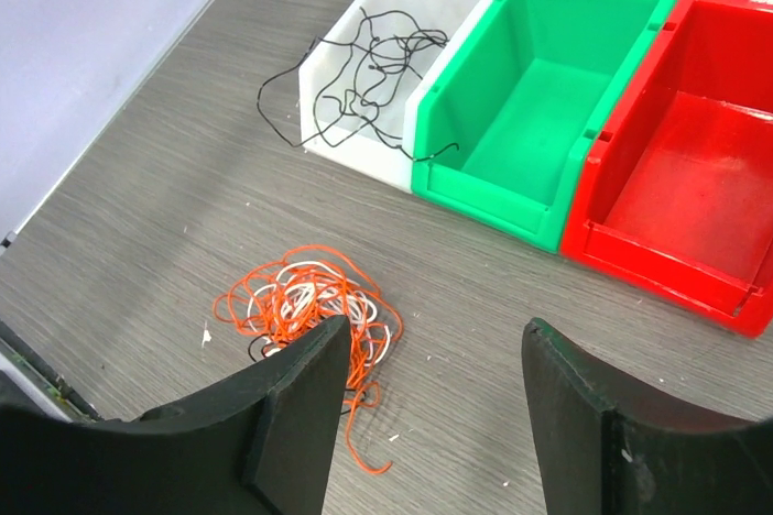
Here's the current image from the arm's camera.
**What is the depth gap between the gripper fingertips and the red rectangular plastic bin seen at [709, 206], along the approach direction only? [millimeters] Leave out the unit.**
154

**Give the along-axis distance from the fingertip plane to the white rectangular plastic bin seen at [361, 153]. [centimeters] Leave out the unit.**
22.9

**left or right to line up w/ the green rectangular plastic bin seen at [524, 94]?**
right

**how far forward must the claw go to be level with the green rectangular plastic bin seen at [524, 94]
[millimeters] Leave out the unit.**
288

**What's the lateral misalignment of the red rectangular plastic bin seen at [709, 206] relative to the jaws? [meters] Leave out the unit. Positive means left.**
-0.183

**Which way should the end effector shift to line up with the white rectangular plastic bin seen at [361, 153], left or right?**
left

